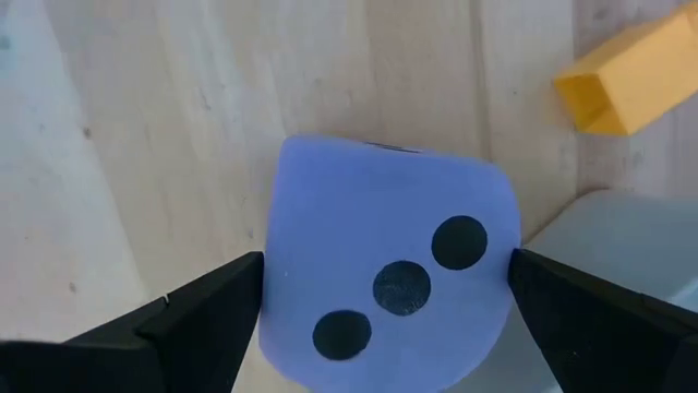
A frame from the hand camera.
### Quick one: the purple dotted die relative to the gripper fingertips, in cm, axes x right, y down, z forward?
(0.2, -0.8, -0.7)

